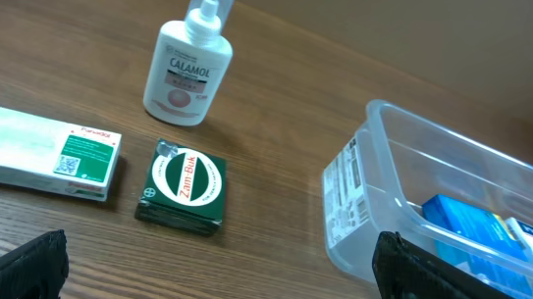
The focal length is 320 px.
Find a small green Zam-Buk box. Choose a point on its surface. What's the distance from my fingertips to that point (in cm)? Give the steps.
Where the fingertips would meet: pixel (219, 247), depth ≈ 9.5 cm
Small green Zam-Buk box: pixel (184, 197), depth ≈ 23.3 cm
Forward = object depth - fingertip depth = 23.3 - 9.5 = 13.8 cm
Right of the fingertips ≈ -2.7 cm
Down from the fingertips ≈ 1.2 cm
Straight-line distance = √(forward² + right² + down²) = √(13.8² + (-2.7)² + 1.2²) = 14.1 cm
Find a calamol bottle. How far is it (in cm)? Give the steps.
Pixel: (192, 51)
Edge pixels: (157, 40), (229, 58)
Apparent span = √((229 - 157)² + (58 - 40)²) = 74 px
Actual span ≈ 6.1 cm
Distance from the camera = focal length × actual span / apparent span = 320 × 6.1 / 74 = 26.4 cm
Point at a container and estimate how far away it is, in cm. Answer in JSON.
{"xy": [405, 162], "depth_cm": 32.4}
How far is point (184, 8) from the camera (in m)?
0.49
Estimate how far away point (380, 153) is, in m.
0.24
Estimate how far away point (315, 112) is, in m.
0.42
